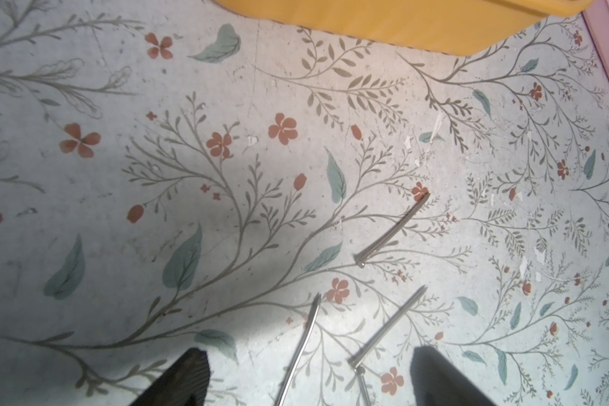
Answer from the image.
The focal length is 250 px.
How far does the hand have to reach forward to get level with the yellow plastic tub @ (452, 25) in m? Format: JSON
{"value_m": 0.113}
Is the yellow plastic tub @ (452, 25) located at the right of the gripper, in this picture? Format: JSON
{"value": true}
